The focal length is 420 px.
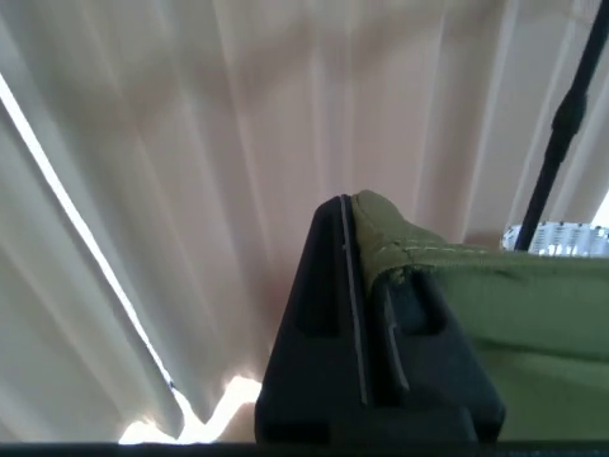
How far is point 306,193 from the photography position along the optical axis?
2.406ft

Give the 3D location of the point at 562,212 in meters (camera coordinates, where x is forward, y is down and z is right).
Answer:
(1.152, -0.047, 0.752)

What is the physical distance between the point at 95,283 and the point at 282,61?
0.444 m

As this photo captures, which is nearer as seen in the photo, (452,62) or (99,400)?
(452,62)

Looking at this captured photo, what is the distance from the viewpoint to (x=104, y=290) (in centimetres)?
66.9

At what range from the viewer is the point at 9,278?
25.26 inches

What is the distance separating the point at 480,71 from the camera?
0.737m

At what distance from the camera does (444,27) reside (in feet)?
2.151

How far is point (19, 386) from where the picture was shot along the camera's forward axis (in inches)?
28.30

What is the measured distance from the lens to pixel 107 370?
814mm

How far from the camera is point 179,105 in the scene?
0.556m

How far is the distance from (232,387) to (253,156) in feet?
2.027

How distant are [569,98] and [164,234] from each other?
0.610 m

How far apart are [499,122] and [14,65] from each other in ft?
2.706

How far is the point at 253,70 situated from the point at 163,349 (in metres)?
0.548

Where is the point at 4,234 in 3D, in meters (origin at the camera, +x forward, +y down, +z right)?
(0.598, 0.008, -0.427)

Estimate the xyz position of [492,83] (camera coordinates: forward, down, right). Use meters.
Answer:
(0.755, -0.275, 0.356)

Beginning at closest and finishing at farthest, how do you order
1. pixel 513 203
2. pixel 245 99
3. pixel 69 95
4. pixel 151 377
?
pixel 69 95, pixel 245 99, pixel 151 377, pixel 513 203

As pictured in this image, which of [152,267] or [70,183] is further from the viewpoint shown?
[152,267]

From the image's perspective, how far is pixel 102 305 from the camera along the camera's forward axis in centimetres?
68.2

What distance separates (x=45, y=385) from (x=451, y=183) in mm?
892

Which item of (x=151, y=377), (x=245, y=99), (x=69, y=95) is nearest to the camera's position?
(x=69, y=95)
